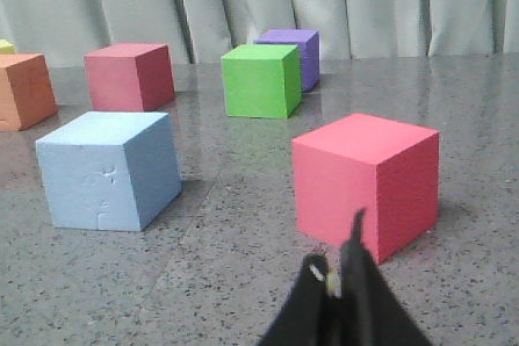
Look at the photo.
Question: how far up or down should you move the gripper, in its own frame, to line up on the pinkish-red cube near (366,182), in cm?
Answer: down by 5.1

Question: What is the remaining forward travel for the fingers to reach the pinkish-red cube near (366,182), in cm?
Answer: 16.7

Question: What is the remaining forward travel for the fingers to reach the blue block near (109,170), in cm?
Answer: 22.0

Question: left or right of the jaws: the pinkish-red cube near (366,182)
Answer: right

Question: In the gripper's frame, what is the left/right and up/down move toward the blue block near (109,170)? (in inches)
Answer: left by 5.3, down by 2.6

